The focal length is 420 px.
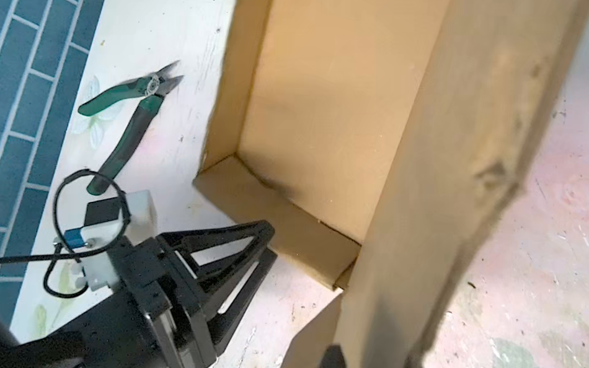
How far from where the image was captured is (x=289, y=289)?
40.5 cm

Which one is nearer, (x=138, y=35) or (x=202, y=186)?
(x=202, y=186)

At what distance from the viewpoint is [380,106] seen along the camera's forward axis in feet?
0.988

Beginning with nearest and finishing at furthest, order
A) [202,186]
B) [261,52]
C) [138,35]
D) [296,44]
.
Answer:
[296,44], [261,52], [202,186], [138,35]

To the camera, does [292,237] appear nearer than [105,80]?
Yes

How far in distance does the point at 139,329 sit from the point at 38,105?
1.807 ft

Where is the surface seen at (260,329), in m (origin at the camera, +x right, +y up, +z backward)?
(-0.026, -0.123, -0.417)

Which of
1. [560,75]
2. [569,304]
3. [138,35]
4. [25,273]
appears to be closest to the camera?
[560,75]

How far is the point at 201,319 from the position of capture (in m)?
0.291

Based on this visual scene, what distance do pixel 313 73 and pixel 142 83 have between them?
32.4 cm

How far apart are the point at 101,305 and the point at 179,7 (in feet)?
1.384

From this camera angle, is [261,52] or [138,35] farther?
[138,35]

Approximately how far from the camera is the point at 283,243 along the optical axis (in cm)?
34.6

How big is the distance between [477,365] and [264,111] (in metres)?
0.249

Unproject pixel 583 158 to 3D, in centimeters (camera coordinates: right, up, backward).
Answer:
(21.3, 1.7, -28.0)

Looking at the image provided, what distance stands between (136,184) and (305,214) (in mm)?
284

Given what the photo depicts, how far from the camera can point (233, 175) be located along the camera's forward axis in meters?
0.390

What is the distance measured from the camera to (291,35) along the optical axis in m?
0.330

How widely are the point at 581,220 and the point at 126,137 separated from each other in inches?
20.04

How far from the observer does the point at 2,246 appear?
2.267 feet

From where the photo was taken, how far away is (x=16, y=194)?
699 mm

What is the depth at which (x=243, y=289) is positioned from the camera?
34.0 centimetres

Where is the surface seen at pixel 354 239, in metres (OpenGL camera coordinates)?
(0.052, -0.042, -0.349)
